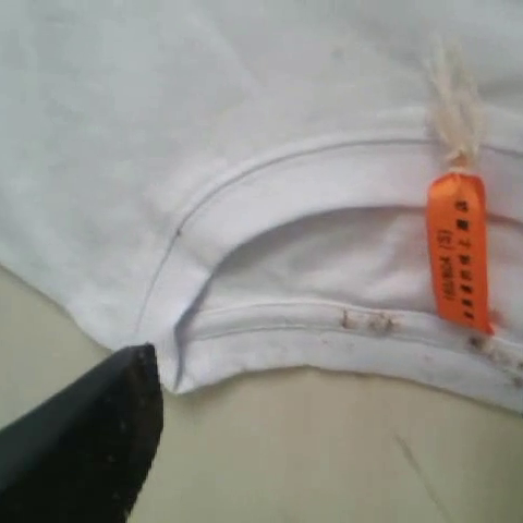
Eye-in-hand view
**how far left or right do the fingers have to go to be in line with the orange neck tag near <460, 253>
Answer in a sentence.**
The side offset from the fingertips to the orange neck tag near <460, 253> works out to 29 millimetres to the right.

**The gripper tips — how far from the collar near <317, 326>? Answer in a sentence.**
The straight-line distance between the gripper tips and the collar near <317, 326> is 51 millimetres.

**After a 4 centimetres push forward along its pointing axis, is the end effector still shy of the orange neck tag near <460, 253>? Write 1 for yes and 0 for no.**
0

